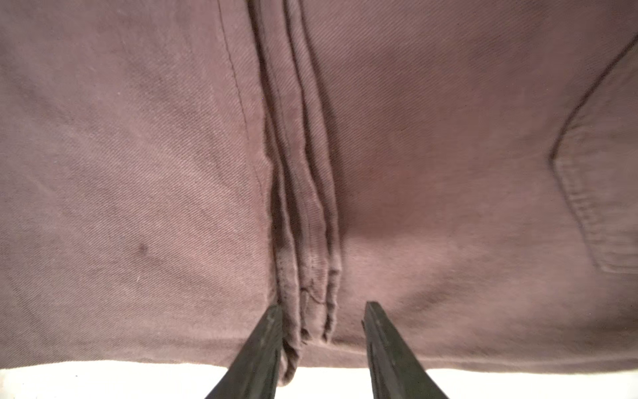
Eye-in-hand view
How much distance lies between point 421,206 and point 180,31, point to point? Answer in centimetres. Roughly 14.0 centimeters.
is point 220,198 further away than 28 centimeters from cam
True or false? false
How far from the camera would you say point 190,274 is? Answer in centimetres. Around 13.1 centimeters.
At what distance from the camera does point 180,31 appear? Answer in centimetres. Maybe 10.0 centimeters.
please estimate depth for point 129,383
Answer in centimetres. It's roughly 16.8 centimeters from the lens.
